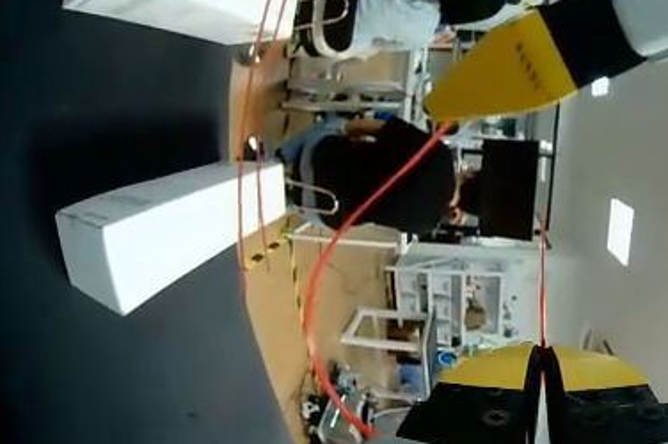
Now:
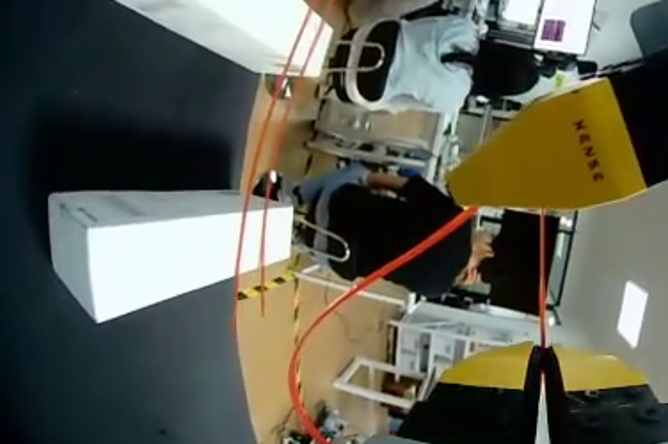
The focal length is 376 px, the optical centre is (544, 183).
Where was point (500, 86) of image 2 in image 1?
[466, 16]
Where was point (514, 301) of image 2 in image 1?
[504, 229]
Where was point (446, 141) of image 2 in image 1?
[419, 79]
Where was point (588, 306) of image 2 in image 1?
[577, 227]
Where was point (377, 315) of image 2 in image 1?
[372, 263]
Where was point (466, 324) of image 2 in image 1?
[459, 258]
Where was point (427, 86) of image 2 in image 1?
[395, 26]
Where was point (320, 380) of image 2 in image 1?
[328, 338]
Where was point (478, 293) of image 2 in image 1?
[468, 227]
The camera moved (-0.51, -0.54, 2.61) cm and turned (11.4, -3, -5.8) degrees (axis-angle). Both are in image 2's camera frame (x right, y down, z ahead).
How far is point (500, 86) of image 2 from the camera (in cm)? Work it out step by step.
Match in image 1: (466, 16)
Lens distortion: too large to triangulate
Depth by eye: about 132.2 cm
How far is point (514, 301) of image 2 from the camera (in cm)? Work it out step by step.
Match in image 1: (504, 229)
Lens distortion: small
With the camera's turn undone = (504, 229) rotated by (-11.4, 3, 5.8) degrees = (514, 304)
Disparity in y = 304 - 301 = 3 px, too small to triangulate
Depth by eye: about 217.3 cm
